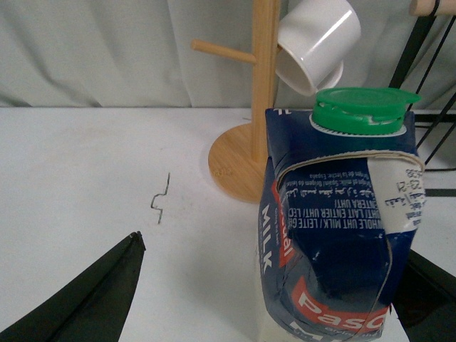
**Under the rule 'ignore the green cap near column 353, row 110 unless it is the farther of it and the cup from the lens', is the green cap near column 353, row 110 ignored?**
yes

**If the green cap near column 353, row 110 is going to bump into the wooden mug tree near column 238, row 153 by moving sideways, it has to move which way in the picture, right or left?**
left

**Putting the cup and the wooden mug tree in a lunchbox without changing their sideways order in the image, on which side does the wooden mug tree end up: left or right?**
left

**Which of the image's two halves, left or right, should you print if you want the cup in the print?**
right

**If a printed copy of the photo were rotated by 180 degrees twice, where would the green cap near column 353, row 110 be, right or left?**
right

